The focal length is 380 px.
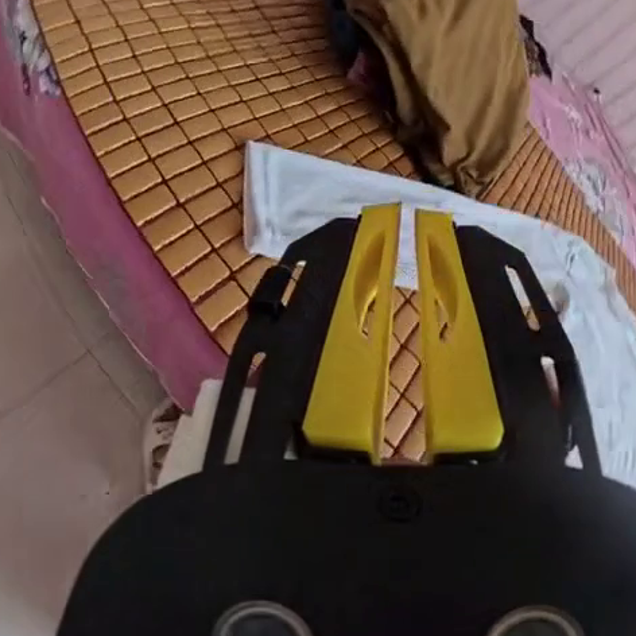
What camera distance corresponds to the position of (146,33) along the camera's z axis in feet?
1.106

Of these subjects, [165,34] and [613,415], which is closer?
[165,34]

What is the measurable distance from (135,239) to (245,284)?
104 mm

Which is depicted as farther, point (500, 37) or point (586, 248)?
point (586, 248)

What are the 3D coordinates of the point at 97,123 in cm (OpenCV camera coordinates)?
(-21.7, -16.0, 30.0)

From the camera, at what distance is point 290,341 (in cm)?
8.4

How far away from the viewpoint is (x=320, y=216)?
0.384m

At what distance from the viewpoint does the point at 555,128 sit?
2.805 feet

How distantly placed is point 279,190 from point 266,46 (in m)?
0.227

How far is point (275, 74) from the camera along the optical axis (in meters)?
0.410

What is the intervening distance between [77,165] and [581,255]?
0.827 m

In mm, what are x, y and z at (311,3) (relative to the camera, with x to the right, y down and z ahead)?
(-39, -501, 482)

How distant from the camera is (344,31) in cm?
43.2

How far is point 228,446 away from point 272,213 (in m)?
0.314

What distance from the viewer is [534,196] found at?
0.631 meters

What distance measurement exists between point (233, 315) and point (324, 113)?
10.85 inches

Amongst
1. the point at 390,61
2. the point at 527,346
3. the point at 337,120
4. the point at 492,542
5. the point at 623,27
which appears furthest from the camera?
the point at 623,27

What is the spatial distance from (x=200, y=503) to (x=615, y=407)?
72.9 cm

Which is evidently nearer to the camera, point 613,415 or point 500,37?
point 500,37

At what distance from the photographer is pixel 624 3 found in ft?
2.675

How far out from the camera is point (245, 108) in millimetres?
375

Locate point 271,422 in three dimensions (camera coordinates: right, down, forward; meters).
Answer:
(-0.009, 0.020, 0.074)

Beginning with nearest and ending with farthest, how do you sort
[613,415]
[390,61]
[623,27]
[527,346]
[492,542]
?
[492,542] < [527,346] < [390,61] < [613,415] < [623,27]
